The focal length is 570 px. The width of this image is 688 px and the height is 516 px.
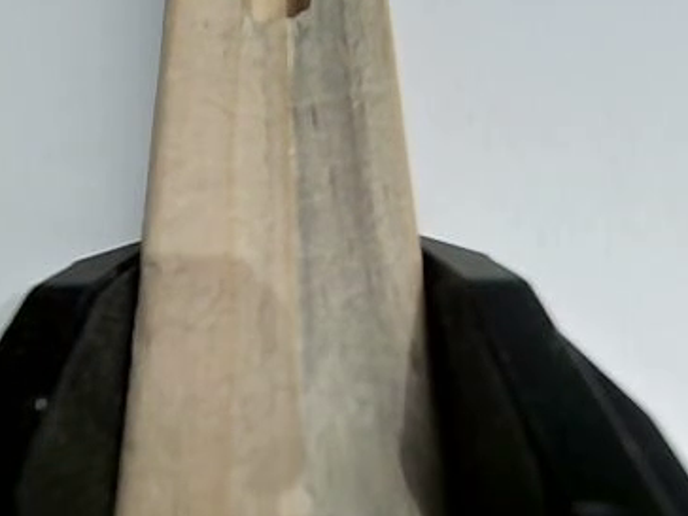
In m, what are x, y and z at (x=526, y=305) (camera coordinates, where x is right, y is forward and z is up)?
(0.022, 0.071, -0.006)

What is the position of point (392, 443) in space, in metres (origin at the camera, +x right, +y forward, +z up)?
(0.006, 0.073, -0.023)

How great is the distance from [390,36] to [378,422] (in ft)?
0.212

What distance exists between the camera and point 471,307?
0.070 m

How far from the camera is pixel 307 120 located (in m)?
0.089

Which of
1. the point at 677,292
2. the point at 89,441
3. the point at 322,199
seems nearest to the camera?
the point at 89,441

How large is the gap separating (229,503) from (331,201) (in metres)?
0.042

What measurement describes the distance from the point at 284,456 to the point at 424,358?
22 millimetres

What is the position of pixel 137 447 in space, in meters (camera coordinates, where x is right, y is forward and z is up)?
(-0.025, 0.070, -0.023)

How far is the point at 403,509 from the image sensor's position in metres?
0.070

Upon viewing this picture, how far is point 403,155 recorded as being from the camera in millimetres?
91

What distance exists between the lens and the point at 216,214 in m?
0.082

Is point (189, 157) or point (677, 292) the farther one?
point (677, 292)

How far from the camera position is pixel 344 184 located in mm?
86

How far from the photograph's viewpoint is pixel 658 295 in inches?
4.44

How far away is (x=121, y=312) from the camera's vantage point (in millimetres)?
74

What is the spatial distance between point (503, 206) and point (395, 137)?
3.7 cm

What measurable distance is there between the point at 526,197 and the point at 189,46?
2.85 inches

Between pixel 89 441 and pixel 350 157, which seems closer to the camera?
pixel 89 441

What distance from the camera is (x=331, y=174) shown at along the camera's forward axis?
0.086 metres

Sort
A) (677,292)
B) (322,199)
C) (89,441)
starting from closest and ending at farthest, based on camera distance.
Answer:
(89,441) < (322,199) < (677,292)

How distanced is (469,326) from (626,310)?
5.7cm

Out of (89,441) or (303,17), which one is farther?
(303,17)
